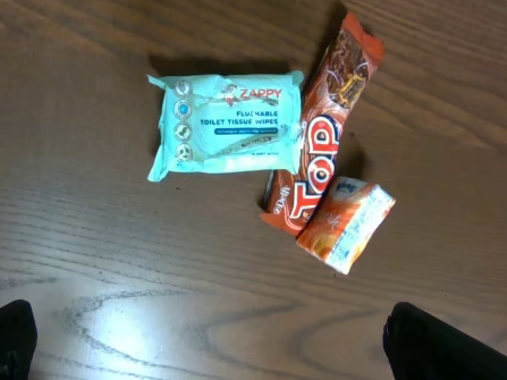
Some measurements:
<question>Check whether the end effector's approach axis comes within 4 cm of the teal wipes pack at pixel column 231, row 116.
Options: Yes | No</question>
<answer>Yes</answer>
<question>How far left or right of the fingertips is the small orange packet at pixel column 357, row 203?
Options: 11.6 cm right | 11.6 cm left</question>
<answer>11.6 cm right</answer>
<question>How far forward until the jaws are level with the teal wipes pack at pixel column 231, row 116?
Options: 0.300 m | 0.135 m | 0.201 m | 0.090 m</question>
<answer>0.201 m</answer>
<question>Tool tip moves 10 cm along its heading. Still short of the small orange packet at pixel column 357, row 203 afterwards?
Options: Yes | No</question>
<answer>Yes</answer>
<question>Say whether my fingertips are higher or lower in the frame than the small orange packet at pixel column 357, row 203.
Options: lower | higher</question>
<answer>lower</answer>
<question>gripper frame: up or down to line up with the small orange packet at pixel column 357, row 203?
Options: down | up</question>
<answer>down</answer>
